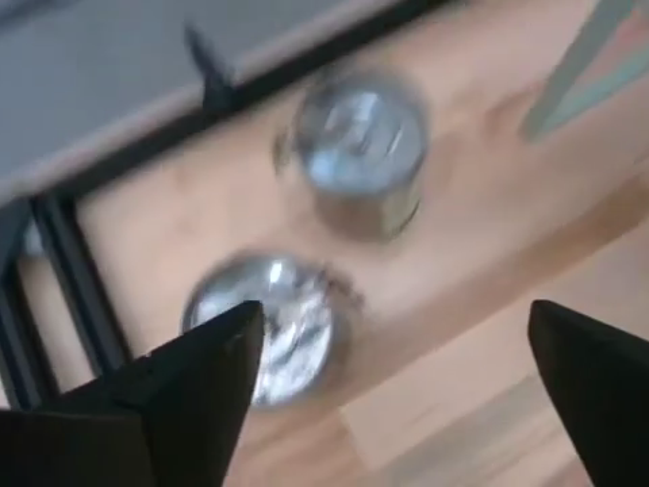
<question>please estimate depth for pixel x=391, y=334
Use mm.</question>
<answer>Looks like 291 millimeters.</answer>
<question>please estimate depth for pixel x=441, y=241
Use mm.</question>
<answer>Looks like 305 millimeters.</answer>
<question>please estimate depth for pixel x=37, y=106
Use mm.</question>
<answer>Looks like 373 millimeters.</answer>
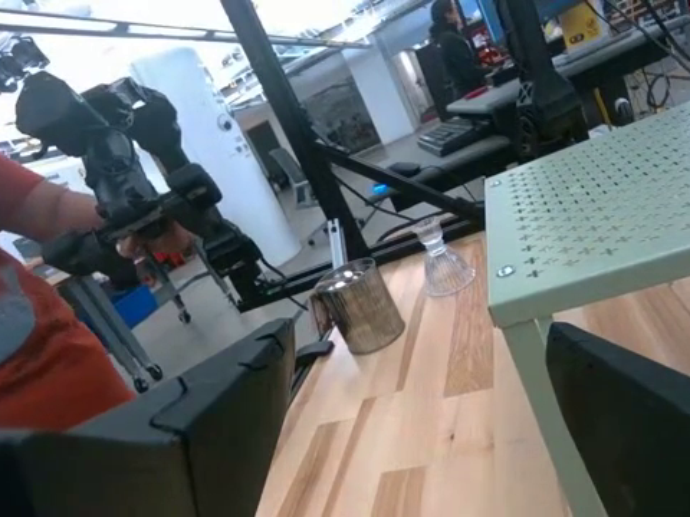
<question>please estimate depth for pixel x=121, y=336
Use mm.</question>
<answer>Looks like 2784 millimeters.</answer>
<question>please estimate depth for pixel x=634, y=157
Use mm.</question>
<answer>Looks like 277 millimeters.</answer>
<question>please estimate depth for pixel x=453, y=348
Use mm.</question>
<answer>Looks like 466 millimeters.</answer>
